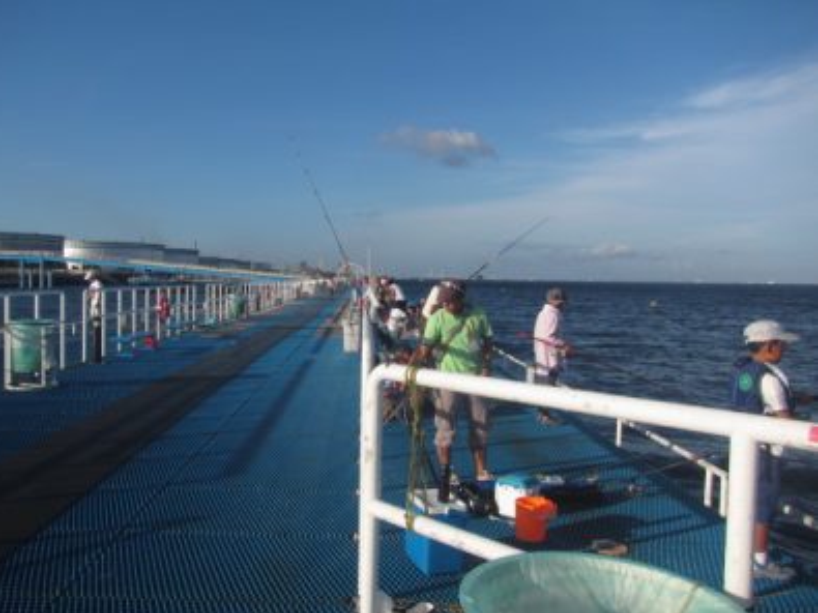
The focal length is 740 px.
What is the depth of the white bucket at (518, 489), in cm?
494.9
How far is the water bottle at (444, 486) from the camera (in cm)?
485.5
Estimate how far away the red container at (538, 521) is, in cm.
451.6
